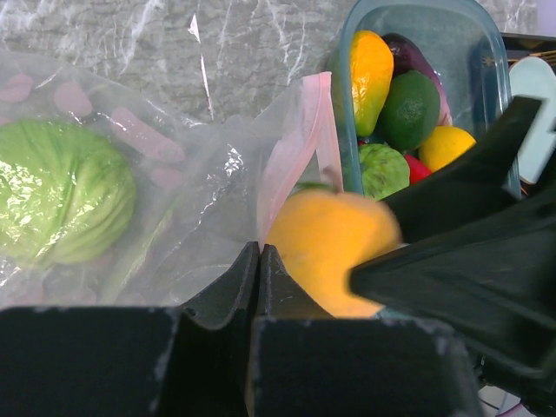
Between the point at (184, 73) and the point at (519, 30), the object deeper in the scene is the point at (519, 30).
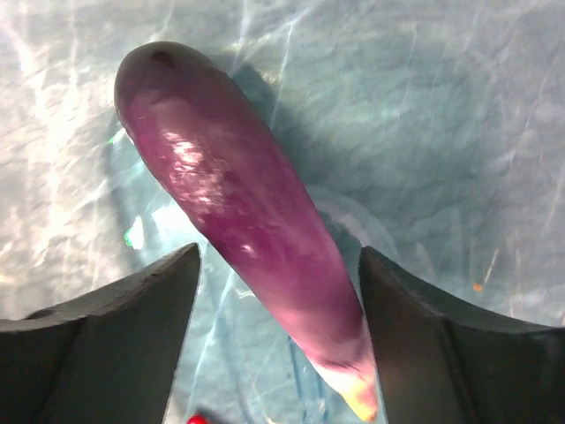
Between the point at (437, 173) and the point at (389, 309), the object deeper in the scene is the point at (437, 173).
